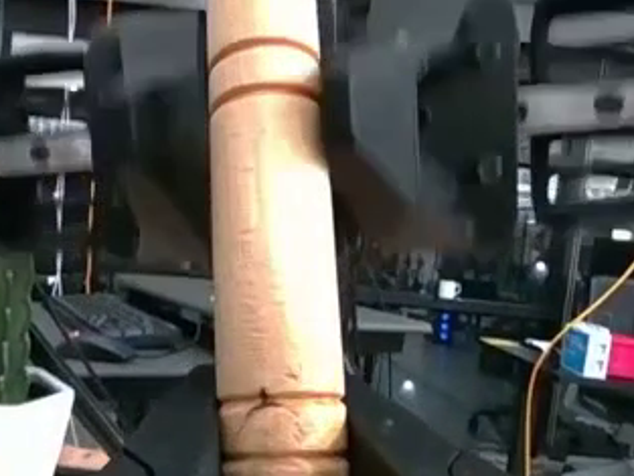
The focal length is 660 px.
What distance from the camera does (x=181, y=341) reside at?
1.095 metres

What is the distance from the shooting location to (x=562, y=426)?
11.347 ft

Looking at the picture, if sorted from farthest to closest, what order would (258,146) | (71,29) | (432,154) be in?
(71,29), (432,154), (258,146)

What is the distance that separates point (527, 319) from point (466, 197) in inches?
145.46

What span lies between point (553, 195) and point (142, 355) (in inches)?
36.38

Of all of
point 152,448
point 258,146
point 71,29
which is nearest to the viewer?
point 152,448

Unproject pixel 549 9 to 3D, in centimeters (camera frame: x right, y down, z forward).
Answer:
(5.5, -5.5, 17.1)

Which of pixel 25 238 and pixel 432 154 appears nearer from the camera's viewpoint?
pixel 432 154

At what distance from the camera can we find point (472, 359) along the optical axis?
3739 millimetres

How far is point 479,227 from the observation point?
0.526ft

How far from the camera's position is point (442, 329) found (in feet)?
12.466

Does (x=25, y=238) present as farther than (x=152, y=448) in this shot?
Yes

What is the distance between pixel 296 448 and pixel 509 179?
0.103m

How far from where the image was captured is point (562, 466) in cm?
334.0

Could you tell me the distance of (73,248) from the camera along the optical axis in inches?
7.12

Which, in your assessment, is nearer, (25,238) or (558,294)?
(25,238)

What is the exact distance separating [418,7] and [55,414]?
44.3 centimetres

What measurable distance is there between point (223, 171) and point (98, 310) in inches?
46.76

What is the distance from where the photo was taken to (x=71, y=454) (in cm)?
66.7

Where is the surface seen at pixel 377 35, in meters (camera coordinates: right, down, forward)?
(0.012, -0.043, 0.145)

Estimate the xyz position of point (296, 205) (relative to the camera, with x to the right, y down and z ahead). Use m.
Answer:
(-0.003, -0.004, 0.090)

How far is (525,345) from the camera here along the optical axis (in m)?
2.670

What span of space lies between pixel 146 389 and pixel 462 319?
119.04 inches
